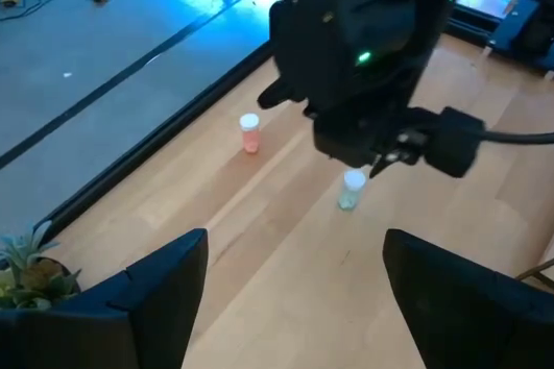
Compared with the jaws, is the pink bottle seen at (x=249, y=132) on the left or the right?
left
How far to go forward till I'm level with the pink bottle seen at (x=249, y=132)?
roughly 14.7 inches
